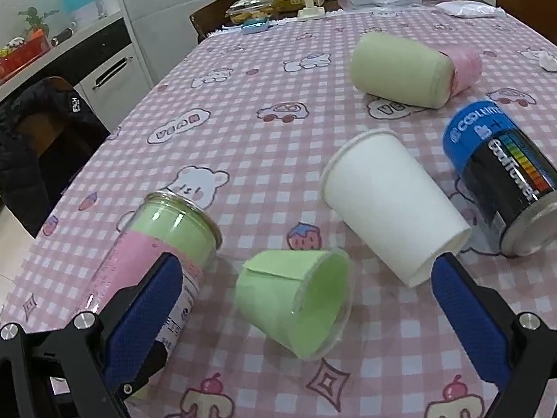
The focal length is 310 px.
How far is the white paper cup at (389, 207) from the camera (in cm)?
19.8
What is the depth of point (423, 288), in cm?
18.8
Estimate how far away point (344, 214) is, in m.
0.207
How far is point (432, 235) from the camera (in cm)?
15.9
